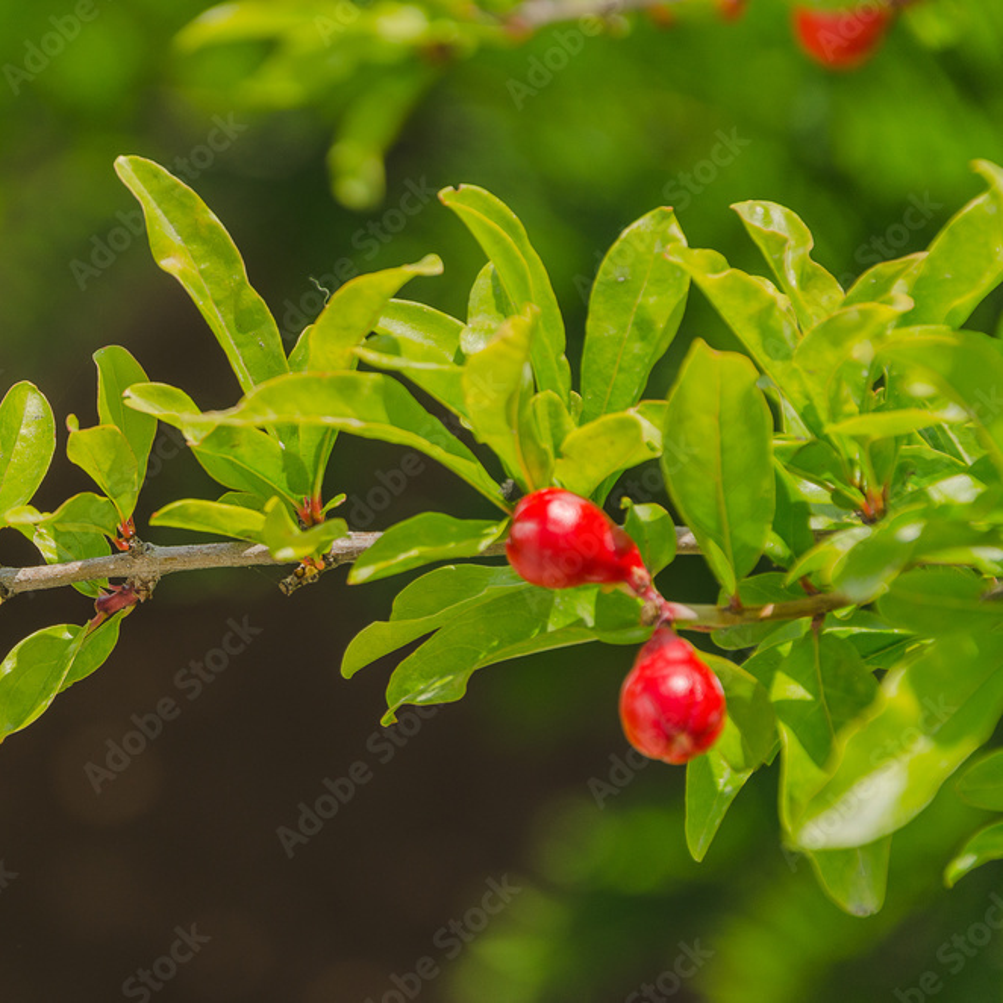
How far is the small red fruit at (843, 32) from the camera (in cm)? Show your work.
Opposite edges: (792, 20), (893, 15)
Physical size ≈ 2.2 cm
Size in pixels = √((893 − 792)² + (20 − 15)²) = 101 px
Focal length ≈ 5230 px
Depth = focal length × physical size / size in pixels = 5230 × 2.2 / 101 = 113.9 cm
